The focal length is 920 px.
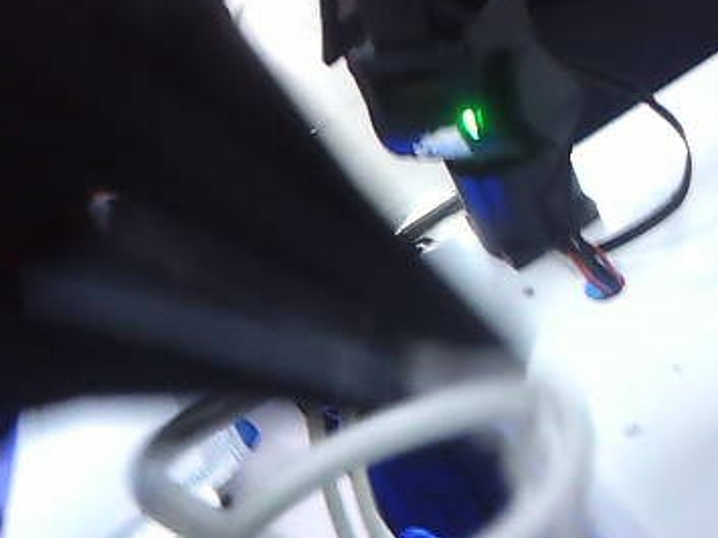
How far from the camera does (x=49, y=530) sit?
43.7 centimetres

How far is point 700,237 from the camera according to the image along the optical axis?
0.450 m

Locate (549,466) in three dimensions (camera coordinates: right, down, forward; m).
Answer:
(0.022, 0.022, 0.107)

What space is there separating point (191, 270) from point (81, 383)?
0.024 metres

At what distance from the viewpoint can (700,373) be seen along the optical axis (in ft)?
1.295

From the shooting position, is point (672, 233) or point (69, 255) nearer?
point (69, 255)

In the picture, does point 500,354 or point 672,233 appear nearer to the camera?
point 500,354

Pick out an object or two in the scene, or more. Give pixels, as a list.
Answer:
- cable [361,512]

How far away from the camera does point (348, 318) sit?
11.9cm

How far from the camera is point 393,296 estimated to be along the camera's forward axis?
12.2 centimetres

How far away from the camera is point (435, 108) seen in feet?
1.314

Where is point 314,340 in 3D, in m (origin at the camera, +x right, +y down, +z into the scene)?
(-0.006, 0.009, 0.120)

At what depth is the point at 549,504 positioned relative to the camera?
0.104 metres

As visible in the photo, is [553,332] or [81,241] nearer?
[81,241]

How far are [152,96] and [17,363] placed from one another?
4.3cm

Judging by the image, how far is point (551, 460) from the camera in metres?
0.108

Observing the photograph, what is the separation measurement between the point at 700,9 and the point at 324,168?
1157 mm

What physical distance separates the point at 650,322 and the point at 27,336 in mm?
347
